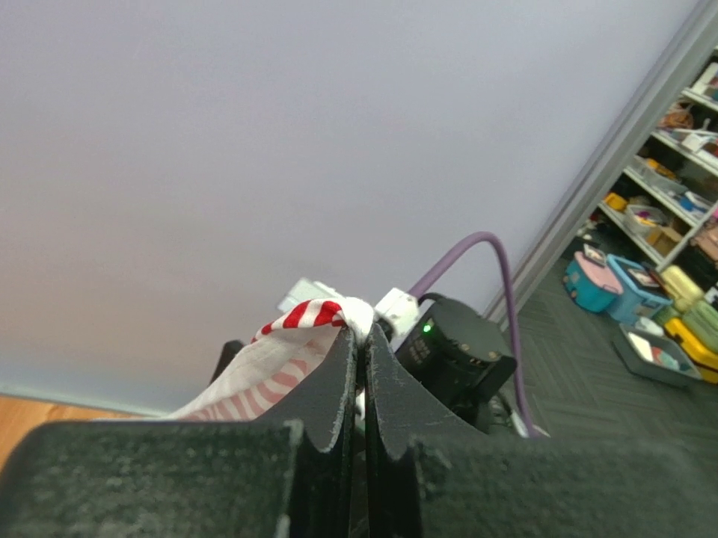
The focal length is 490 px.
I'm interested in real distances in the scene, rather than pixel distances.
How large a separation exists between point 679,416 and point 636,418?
40.7 centimetres

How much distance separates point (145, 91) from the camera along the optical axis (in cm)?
49.7

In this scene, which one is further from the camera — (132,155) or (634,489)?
(132,155)

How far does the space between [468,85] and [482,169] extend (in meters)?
0.11

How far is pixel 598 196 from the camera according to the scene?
622 mm

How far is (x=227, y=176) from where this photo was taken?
1.838 feet

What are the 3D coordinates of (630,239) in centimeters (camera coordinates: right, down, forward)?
(241.4, -26.3, 427.4)

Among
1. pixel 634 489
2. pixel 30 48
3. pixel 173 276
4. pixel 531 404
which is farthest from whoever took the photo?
pixel 531 404

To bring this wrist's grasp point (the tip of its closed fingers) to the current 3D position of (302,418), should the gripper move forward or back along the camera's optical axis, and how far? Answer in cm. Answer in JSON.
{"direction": "back", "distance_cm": 7.0}

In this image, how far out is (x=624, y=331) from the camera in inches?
130.87

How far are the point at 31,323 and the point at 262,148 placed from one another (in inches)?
16.01

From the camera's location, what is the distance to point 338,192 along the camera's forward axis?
59.0 cm

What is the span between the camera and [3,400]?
2.196ft

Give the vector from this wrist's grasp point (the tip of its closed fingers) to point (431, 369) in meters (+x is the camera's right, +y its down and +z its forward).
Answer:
(0.044, 0.041, 0.146)

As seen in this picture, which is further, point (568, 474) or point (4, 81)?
point (4, 81)

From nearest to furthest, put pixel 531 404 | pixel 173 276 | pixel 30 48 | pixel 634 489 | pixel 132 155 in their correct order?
pixel 634 489, pixel 30 48, pixel 132 155, pixel 173 276, pixel 531 404

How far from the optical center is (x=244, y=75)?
498mm

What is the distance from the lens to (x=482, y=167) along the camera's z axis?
0.60 metres

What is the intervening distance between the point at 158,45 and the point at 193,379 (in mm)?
476

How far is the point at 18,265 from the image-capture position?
60.1 cm

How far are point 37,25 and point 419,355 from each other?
0.47 metres

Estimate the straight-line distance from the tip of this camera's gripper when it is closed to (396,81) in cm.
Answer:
43.4

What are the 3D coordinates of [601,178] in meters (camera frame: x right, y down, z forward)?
(0.309, -0.116, 0.612)

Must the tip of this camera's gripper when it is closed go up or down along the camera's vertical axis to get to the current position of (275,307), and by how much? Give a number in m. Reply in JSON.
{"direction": "down", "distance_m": 0.034}

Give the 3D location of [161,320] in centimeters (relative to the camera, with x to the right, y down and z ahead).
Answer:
(-27.3, 7.1, 67.1)

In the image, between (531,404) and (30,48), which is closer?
(30,48)

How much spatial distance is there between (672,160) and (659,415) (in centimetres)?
247.2
